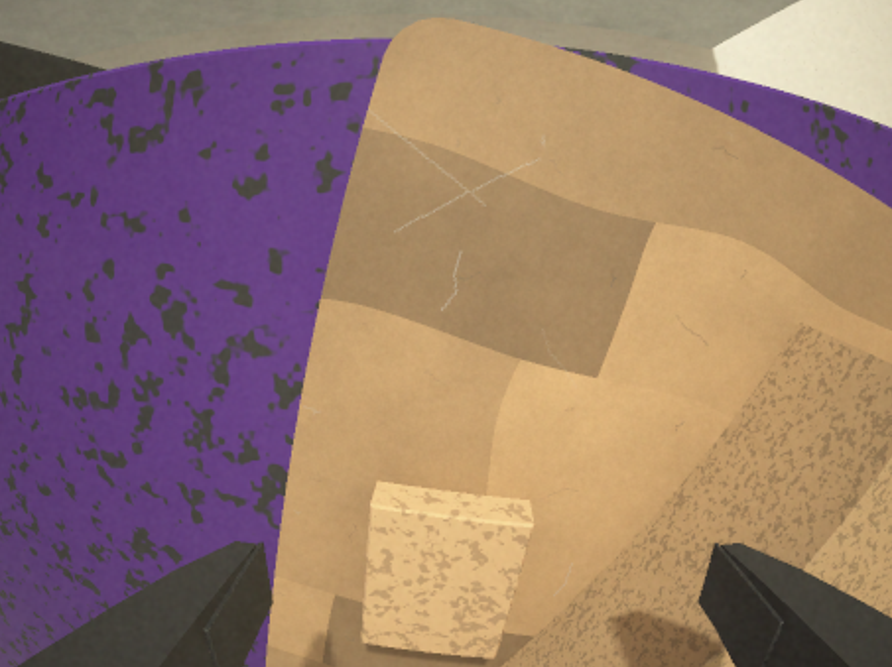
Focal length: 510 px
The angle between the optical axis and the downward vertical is 15 degrees.
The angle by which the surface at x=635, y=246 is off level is 0 degrees.
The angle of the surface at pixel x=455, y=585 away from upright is 90 degrees.
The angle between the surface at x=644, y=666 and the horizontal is 90 degrees.
